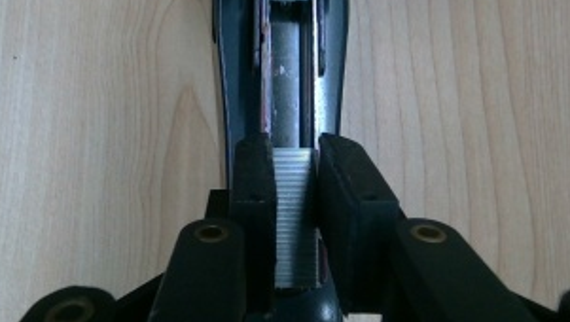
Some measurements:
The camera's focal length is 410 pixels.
Please determine whether point (478, 59) is closer to the camera than point (317, 171).
=> No.
What distance separates point (72, 118) from the camera?
=> 0.158m.
what is distance of point (470, 40) to the camera
=> 0.174m.
Work out how far point (76, 23) is from point (72, 118).
=> 0.040m.
Estimate the camera's range to point (516, 209).
=> 0.168m.
Estimate, in the real 3D scene, the distance from point (478, 59) to point (470, 40).
=> 0.009m.
